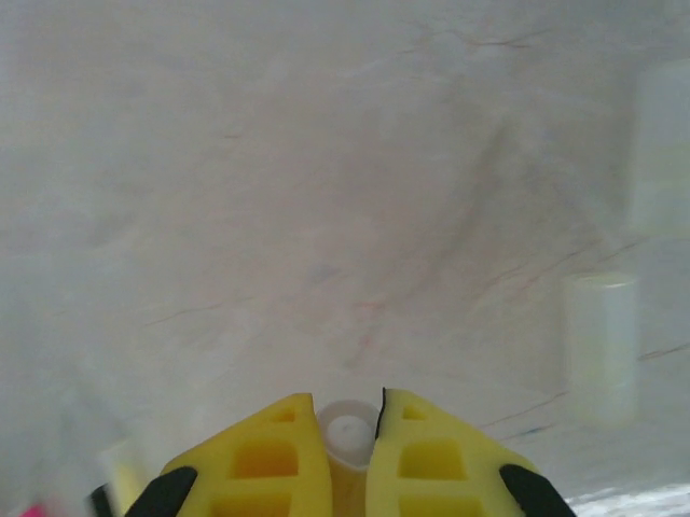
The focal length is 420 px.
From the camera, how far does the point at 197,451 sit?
6.7cm

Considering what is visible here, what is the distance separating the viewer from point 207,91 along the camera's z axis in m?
0.157

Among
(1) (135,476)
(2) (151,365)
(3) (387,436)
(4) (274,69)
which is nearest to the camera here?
(3) (387,436)

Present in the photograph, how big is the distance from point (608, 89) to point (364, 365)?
106 millimetres

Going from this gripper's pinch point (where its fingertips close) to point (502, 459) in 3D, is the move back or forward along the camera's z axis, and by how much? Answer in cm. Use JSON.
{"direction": "back", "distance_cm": 2.9}

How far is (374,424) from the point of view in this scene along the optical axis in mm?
76

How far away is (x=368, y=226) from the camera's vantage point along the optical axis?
13.7cm

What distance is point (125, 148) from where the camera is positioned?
184 mm

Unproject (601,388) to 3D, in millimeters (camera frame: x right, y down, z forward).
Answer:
(71, 35, 113)

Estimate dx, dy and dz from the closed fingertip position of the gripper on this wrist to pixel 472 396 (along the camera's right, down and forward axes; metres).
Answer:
(0.040, 0.007, 0.038)

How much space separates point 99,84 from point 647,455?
23.8cm

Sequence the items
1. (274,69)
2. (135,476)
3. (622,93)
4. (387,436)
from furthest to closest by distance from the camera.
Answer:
(135,476) → (274,69) → (622,93) → (387,436)

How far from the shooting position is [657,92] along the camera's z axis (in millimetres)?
96

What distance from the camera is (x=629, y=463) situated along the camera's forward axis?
0.114 meters

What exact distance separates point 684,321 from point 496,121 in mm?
68

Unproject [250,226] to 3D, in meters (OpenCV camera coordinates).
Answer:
(-0.034, -0.012, 0.159)

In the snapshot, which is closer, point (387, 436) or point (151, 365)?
point (387, 436)

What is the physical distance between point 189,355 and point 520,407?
137 mm

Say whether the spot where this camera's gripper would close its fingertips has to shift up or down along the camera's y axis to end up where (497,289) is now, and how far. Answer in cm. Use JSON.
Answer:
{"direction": "up", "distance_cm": 2.7}

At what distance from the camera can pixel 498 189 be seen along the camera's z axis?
11.6cm

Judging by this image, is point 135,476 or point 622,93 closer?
point 622,93

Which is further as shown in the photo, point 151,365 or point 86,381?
point 86,381

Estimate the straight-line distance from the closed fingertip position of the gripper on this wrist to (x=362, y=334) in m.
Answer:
0.054

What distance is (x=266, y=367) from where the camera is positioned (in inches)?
6.65

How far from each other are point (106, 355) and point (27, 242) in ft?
0.270

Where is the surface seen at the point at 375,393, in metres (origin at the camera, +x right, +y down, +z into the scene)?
(0.012, 0.047, 0.147)

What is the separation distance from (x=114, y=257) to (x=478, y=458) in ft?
0.627
